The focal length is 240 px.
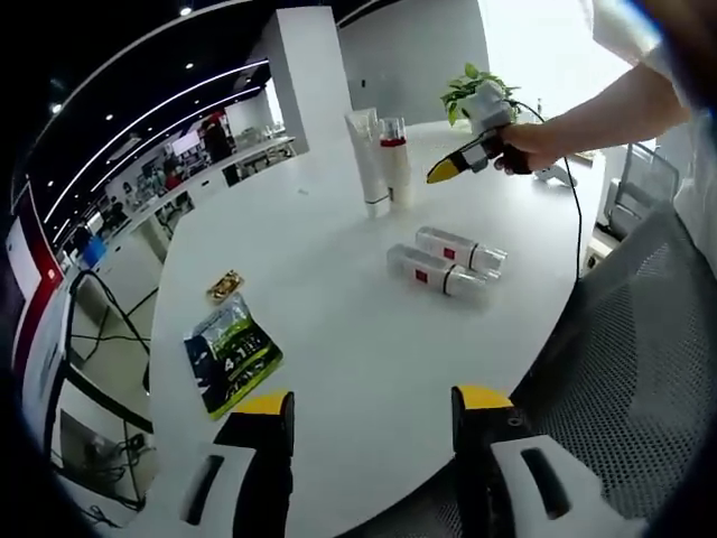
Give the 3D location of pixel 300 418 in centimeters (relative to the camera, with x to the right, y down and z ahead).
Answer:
(-6.0, 11.9, 17.8)

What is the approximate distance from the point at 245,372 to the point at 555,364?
31.5 cm

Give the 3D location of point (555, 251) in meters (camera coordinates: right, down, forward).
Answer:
(0.276, -0.047, 0.271)

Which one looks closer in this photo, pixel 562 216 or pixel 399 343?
pixel 399 343

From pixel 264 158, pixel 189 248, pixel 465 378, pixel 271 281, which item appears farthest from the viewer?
pixel 264 158

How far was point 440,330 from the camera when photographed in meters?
0.22

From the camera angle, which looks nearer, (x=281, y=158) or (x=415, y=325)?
(x=415, y=325)

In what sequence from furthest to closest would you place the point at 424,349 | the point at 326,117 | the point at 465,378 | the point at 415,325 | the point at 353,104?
1. the point at 353,104
2. the point at 326,117
3. the point at 415,325
4. the point at 424,349
5. the point at 465,378

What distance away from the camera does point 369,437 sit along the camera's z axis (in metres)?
0.16

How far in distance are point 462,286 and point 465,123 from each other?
1355 millimetres

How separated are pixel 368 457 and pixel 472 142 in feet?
1.30

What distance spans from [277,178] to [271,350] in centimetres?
70.4

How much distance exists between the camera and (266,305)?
28.8 cm

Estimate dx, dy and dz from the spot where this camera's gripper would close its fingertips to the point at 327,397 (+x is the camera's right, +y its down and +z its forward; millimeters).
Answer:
(-34, 51, 67)

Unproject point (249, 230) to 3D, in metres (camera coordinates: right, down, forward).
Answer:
(-0.264, -0.116, 0.465)

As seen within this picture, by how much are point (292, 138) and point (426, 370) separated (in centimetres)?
259.5

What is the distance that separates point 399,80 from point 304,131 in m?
1.39

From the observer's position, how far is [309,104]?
6.655 feet

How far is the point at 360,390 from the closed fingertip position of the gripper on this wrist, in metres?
0.08

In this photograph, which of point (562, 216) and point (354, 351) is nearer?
point (354, 351)

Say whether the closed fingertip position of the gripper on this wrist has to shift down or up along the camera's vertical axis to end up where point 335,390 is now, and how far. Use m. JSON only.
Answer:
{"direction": "down", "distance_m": 0.045}

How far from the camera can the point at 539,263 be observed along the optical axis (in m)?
0.26

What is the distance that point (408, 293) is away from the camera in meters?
0.27

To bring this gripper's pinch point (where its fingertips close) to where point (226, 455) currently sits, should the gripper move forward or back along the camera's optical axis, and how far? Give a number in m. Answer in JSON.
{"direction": "back", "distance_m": 0.072}

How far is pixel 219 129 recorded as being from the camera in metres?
2.71

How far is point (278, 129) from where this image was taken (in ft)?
12.50

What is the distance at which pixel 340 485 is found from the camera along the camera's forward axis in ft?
0.43
